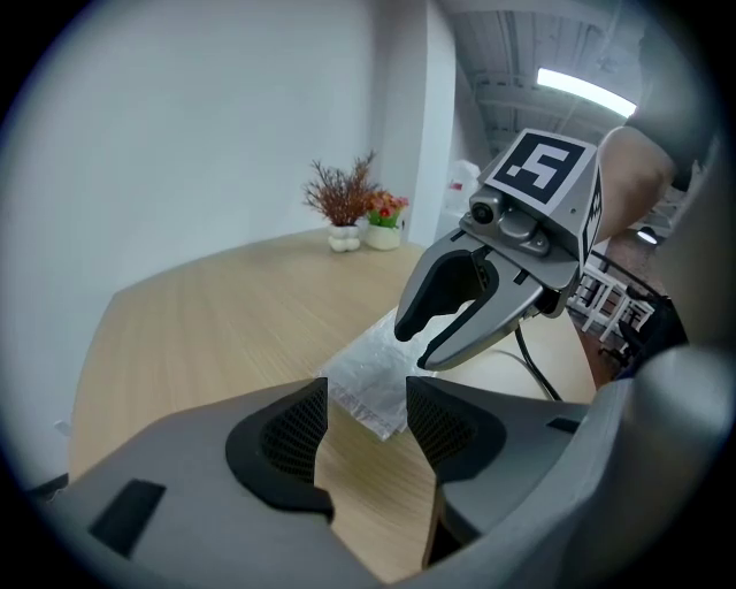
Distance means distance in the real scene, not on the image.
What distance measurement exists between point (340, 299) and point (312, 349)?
0.12m

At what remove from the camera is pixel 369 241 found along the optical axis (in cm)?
57.8

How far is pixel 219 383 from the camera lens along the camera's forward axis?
0.15 meters

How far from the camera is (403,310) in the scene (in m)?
0.14

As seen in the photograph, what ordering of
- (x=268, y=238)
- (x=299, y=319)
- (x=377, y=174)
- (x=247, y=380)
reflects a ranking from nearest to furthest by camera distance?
(x=247, y=380), (x=299, y=319), (x=268, y=238), (x=377, y=174)

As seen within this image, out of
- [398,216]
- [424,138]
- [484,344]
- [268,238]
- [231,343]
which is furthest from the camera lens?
[424,138]

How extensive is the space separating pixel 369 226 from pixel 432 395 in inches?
22.03

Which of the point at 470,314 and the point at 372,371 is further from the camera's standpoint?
the point at 372,371

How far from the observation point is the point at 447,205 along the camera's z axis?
55.16 inches

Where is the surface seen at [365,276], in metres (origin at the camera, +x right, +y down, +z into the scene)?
(0.006, -0.036, 0.401)

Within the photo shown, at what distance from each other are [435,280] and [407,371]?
0.391 ft

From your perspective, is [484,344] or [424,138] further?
[424,138]

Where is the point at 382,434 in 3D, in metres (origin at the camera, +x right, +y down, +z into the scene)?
(0.018, 0.130, 0.132)

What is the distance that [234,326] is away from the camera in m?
0.23

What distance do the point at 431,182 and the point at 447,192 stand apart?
0.49 metres

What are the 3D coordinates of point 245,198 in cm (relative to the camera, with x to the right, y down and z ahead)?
(-41.6, -33.5, 50.5)

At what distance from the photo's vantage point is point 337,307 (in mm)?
295

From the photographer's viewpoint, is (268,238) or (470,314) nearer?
(470,314)

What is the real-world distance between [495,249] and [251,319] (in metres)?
0.32

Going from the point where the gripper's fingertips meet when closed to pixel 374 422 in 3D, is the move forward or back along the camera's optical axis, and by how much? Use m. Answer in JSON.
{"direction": "forward", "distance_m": 0.032}

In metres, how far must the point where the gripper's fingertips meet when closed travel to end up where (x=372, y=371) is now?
0.09

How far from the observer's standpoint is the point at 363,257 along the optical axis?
0.51m

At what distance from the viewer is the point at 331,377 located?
7.20 inches

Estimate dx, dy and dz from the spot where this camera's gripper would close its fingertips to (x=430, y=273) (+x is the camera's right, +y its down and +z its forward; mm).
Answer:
(50, -69, 30)

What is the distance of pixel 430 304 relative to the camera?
14.7 centimetres

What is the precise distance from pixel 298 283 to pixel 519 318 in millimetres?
357

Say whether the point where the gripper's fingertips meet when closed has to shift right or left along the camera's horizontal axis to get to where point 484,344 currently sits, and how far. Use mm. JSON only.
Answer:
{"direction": "right", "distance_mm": 70}
